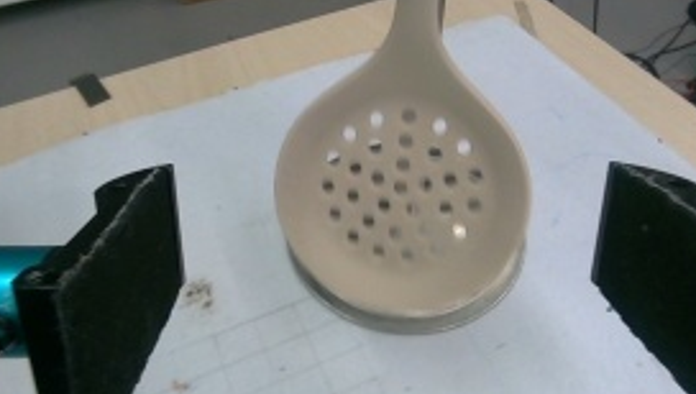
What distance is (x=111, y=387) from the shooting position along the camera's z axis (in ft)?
0.248

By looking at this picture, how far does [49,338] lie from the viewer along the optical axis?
64mm

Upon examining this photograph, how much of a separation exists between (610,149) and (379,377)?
0.238 m

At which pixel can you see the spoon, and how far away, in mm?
(403, 190), 237 mm

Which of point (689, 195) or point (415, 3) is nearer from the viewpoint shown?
point (689, 195)

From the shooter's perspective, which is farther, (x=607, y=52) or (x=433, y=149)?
(x=607, y=52)

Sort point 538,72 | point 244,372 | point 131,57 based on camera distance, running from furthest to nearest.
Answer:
point 131,57 > point 538,72 > point 244,372

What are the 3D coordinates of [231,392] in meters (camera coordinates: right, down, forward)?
(-0.061, 0.102, 0.292)

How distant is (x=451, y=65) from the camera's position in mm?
204

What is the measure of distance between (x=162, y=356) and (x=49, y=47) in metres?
1.648

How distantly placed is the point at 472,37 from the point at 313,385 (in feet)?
1.127

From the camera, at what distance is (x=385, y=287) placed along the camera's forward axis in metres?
0.249

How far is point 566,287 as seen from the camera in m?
0.329

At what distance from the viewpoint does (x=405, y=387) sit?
292mm

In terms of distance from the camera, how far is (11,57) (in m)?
1.602

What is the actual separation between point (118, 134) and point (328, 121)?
0.858 ft

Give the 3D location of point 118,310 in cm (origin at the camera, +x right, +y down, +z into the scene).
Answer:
(-3.2, 1.6, 7.7)

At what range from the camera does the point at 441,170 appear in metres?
0.231
